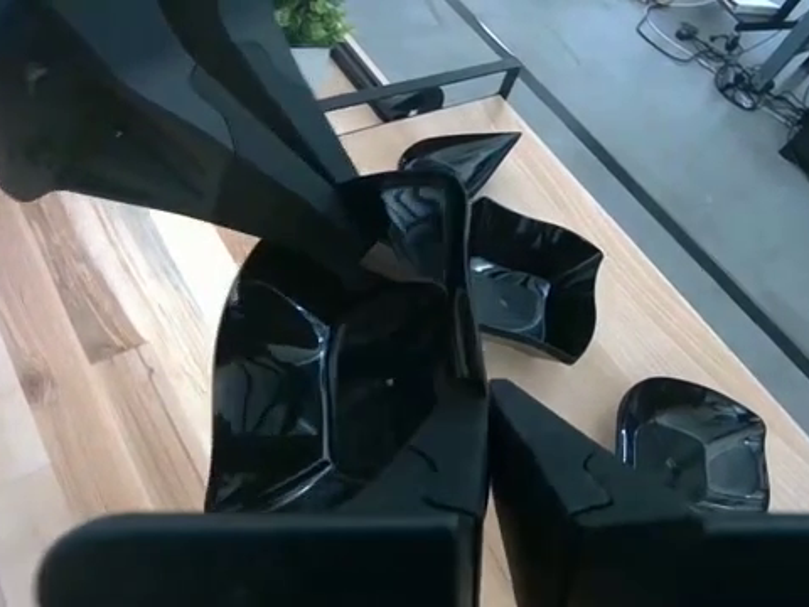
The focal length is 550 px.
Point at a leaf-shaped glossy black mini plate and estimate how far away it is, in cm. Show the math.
Position in the image: (690, 432)
Endpoints: (623, 403), (767, 483)
Span in pixels = √((767 - 623)² + (483 - 403)²) = 165 px
Real span ≈ 8.8 cm
Distance from the camera = focal length × real span / span in pixels = 550 × 8.8 / 165 = 29.3 cm
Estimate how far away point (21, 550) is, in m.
0.34
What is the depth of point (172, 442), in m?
0.39
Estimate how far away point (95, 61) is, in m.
0.10
